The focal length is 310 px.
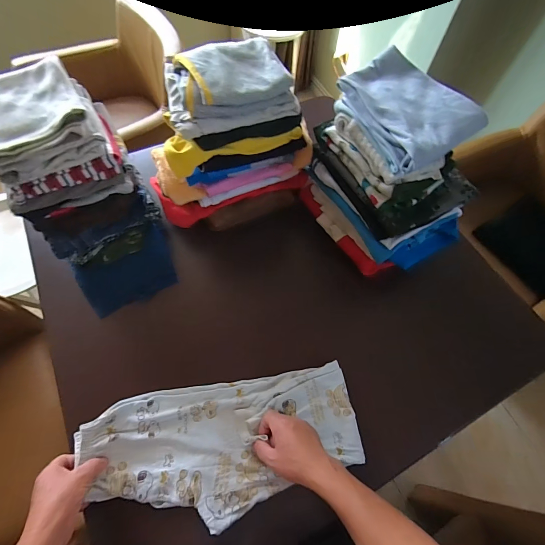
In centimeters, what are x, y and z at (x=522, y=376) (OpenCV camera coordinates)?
(58.2, 24.2, 71.7)

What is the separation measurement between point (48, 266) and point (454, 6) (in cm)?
169.9

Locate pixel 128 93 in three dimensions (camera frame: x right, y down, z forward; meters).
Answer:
(-0.700, -0.871, 1.494)

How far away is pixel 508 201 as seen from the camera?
1187 millimetres

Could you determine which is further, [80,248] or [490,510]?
[490,510]

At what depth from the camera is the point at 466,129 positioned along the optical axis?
507mm

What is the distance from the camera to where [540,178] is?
112.1cm

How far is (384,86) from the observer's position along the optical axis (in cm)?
55.2

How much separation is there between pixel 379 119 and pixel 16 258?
1228 millimetres

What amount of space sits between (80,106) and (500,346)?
1.02 m

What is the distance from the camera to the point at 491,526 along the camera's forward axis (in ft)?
2.66

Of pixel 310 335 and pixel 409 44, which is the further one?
pixel 409 44

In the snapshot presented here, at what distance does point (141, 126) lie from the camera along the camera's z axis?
1.10 metres

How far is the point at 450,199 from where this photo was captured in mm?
593

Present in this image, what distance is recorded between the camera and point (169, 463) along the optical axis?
542mm

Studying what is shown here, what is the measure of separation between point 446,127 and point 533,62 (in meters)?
1.38

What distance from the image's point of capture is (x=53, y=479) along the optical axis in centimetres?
44.5

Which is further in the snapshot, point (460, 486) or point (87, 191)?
point (460, 486)

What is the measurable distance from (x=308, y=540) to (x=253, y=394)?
0.845ft

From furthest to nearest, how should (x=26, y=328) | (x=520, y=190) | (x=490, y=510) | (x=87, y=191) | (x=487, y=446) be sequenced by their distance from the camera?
1. (x=487, y=446)
2. (x=520, y=190)
3. (x=26, y=328)
4. (x=490, y=510)
5. (x=87, y=191)

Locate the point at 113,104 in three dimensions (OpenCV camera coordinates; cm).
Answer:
(-77.4, -81.9, 149.8)

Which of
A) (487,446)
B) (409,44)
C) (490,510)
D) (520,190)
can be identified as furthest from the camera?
(409,44)

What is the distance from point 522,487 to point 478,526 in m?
0.61
